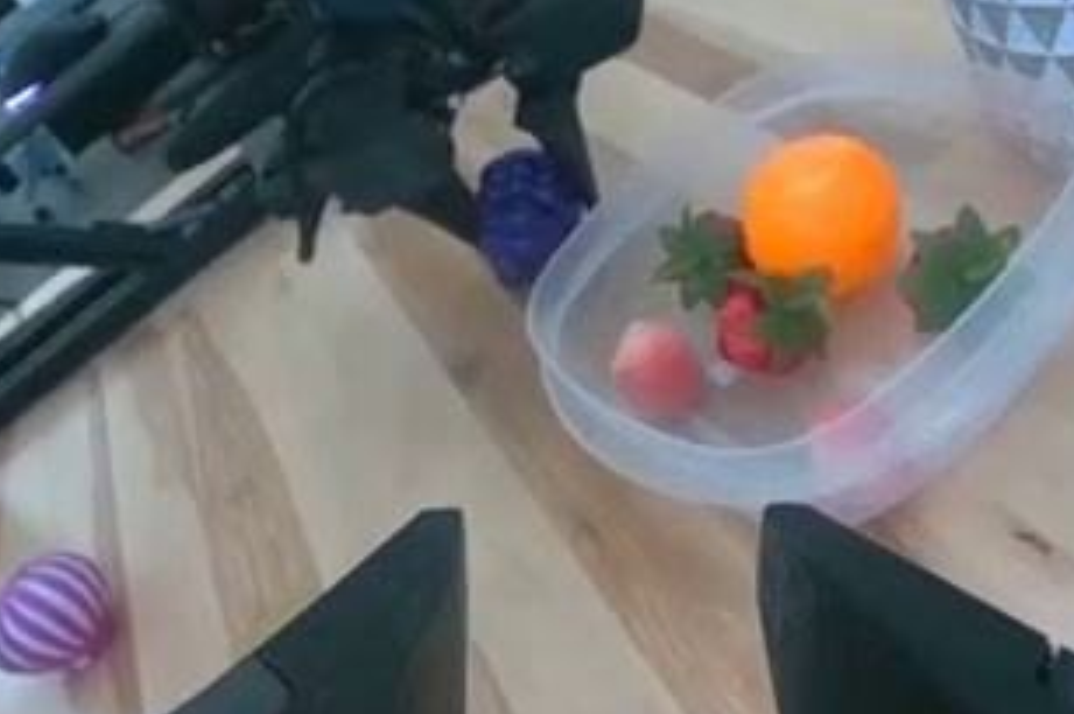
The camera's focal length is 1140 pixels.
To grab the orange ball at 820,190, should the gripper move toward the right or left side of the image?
right
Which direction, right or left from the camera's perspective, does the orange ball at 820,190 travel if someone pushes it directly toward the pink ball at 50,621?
left
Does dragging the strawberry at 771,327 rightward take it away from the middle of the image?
yes
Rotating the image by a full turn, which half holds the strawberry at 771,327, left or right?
right
